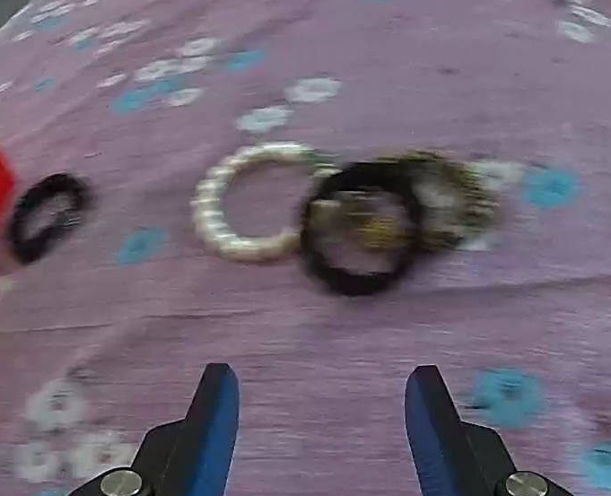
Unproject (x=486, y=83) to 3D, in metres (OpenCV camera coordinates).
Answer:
(0.095, -0.086, 0.271)

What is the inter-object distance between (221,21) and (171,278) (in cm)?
23.8

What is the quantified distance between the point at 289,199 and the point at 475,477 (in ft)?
0.587

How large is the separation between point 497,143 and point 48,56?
0.402 metres

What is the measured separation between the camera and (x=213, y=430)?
0.095 meters

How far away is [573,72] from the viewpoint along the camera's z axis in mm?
263

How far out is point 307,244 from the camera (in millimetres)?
219

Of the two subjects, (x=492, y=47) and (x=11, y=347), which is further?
(x=492, y=47)

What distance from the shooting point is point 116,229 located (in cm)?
26.6

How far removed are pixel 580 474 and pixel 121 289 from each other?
199mm

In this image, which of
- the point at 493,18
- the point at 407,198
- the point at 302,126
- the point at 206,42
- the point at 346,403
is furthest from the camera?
the point at 206,42

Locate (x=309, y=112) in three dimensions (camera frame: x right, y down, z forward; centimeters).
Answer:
(0.2, -7.2, 28.8)

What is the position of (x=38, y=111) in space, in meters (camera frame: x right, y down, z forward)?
(-0.203, -0.102, 0.373)

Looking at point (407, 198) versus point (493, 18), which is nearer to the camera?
point (407, 198)

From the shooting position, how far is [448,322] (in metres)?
0.191

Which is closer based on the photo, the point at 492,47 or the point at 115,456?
the point at 115,456

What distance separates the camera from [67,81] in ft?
1.286

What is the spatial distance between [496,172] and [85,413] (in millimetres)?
200

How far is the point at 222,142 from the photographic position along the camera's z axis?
0.289 metres

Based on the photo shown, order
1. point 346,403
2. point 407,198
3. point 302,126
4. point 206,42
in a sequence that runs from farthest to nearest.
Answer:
point 206,42 > point 302,126 > point 407,198 > point 346,403

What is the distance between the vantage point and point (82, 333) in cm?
22.7

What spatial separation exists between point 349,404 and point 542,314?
0.248 ft

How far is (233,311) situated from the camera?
0.216 m
